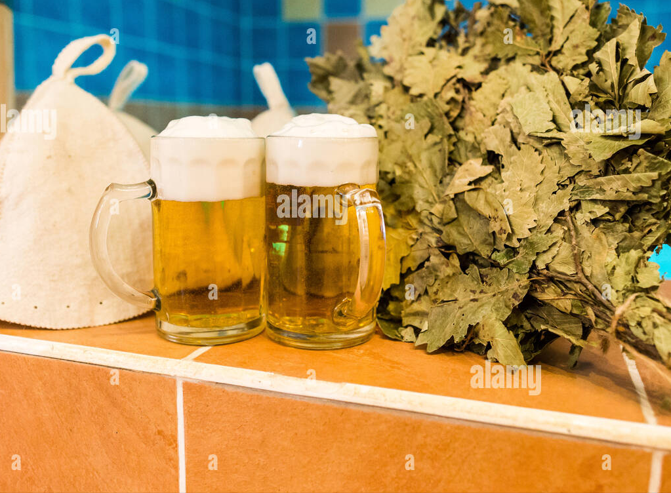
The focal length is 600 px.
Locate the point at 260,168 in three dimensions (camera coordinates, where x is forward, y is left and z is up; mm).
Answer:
(564, 71, 74)

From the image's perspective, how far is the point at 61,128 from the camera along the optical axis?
0.60 metres

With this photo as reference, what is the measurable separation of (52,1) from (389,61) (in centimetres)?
97

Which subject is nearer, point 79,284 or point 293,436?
point 293,436

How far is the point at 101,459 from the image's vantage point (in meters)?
0.54

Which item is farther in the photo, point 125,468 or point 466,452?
point 125,468

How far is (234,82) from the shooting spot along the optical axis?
2367mm

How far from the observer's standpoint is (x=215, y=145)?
0.51 m

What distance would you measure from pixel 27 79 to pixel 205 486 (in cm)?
105

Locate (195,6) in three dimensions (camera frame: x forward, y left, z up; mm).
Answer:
(2051, 486, 835)

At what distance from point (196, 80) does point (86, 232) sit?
5.11ft

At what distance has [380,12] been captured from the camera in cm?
228

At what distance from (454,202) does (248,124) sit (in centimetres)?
21

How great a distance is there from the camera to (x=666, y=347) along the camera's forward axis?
1.42 feet

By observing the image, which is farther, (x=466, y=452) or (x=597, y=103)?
(x=597, y=103)

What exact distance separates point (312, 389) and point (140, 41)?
4.97ft

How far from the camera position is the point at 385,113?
0.69 meters

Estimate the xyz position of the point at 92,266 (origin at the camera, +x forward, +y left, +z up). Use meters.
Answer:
(0.60, 0.25, -0.02)

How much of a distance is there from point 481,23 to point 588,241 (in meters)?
0.30

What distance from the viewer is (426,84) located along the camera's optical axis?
66cm

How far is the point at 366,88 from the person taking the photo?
0.76 m
